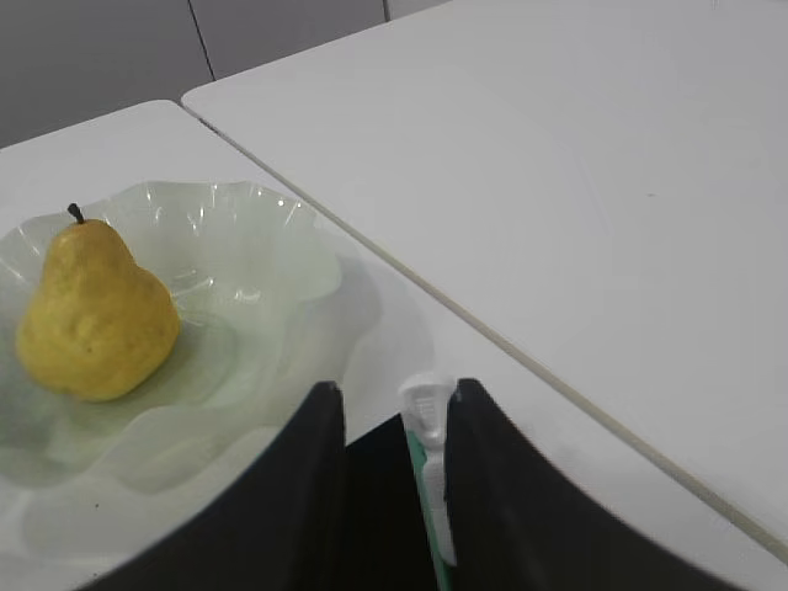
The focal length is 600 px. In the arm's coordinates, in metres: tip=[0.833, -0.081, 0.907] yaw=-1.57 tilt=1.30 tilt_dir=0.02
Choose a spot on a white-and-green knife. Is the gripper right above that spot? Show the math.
White-and-green knife: pixel (427, 445)
Spot straight below the gripper: (407, 536)
Error right in the image ≈ 0.006 m
Error up in the image ≈ 0.013 m
Image right, in the arm's axes = (cos(yaw), sin(yaw)) = (cos(-1.57), sin(-1.57)) = (0.001, -1.000)
Image up, in the arm's axes = (-sin(yaw), cos(yaw)) = (1.000, 0.001)
Move = error right · image right + error up · image up = 0.006 · (0.001, -1.000) + 0.013 · (1.000, 0.001) = (0.013, -0.006) m
Target = tip + move = (0.833, -0.081) + (0.013, -0.006) = (0.846, -0.087) m
Length of the move = √(0.013² + (-0.006)²) = 0.014 m
Lined up (within 0.02 m)? 0.014 < 0.02, so yes
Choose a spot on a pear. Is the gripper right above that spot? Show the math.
Pear: pixel (97, 323)
Spot straight below the gripper: (407, 536)
Error right in the image ≈ -0.144 m
Error up in the image ≈ 0.132 m
Image right, in the arm's axes = (cos(yaw), sin(yaw)) = (cos(-1.57), sin(-1.57)) = (0.001, -1.000)
Image up, in the arm's axes = (-sin(yaw), cos(yaw)) = (1.000, 0.001)
Move = error right · image right + error up · image up = -0.144 · (0.001, -1.000) + 0.132 · (1.000, 0.001) = (0.132, 0.144) m
Target = tip + move = (0.833, -0.081) + (0.132, 0.144) = (0.965, 0.063) m
Length of the move = √(0.132² + 0.144²) = 0.195 m
Lined up (within 0.02 m)? 0.195 ≥ 0.02, so no
